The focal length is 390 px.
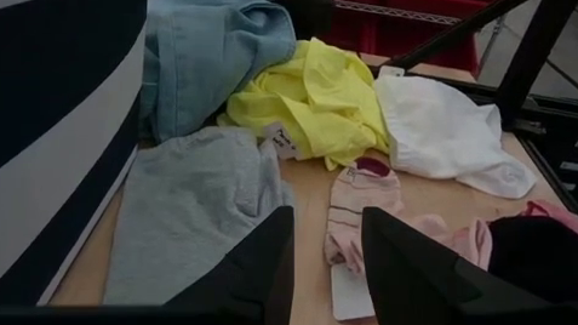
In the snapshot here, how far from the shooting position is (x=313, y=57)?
18.76 inches

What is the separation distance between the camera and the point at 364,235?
102mm

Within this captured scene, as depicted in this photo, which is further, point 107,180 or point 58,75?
point 107,180

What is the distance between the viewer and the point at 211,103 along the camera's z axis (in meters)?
0.46

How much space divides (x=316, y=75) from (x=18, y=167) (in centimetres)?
34.3

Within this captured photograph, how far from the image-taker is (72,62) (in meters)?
0.21

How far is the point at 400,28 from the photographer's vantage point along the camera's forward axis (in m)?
1.97

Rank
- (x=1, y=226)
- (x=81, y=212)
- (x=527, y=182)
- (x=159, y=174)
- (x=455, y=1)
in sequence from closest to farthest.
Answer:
(x=1, y=226) → (x=81, y=212) → (x=159, y=174) → (x=527, y=182) → (x=455, y=1)

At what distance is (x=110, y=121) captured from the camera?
305 mm

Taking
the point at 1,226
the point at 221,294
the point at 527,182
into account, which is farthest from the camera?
the point at 527,182

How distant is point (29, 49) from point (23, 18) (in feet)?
0.05

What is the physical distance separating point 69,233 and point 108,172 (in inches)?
2.79

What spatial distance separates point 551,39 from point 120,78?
59.6 cm

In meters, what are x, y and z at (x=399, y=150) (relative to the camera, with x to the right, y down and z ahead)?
(0.133, -0.014, 0.469)

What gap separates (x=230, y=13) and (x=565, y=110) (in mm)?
581

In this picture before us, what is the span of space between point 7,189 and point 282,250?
17.4 cm

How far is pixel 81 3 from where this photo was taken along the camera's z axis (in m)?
0.21

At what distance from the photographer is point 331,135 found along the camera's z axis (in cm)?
44.9

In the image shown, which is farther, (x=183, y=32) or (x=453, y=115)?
(x=453, y=115)

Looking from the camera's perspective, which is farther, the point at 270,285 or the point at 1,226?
the point at 1,226

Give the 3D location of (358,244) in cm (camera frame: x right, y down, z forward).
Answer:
(5.7, 6.7, 32.1)

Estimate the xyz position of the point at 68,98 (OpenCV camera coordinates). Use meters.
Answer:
(-0.126, -0.036, 0.223)

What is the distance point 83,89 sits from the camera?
0.775ft
